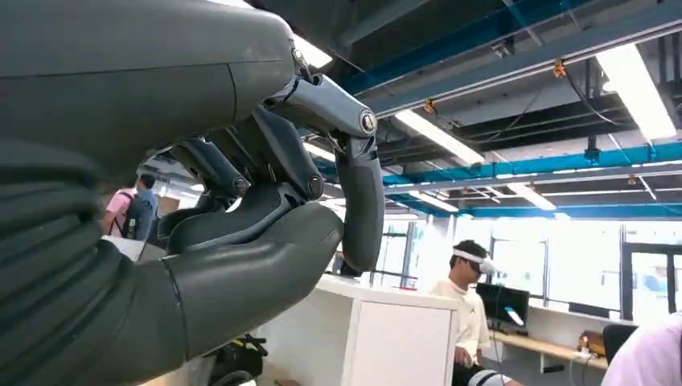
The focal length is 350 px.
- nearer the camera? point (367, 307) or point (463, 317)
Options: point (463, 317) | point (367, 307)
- point (367, 307)
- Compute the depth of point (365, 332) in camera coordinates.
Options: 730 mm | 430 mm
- 430 mm
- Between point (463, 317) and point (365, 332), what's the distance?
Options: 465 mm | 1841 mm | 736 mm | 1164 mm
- 1841 mm
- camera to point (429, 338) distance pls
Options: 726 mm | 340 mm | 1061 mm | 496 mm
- 496 mm
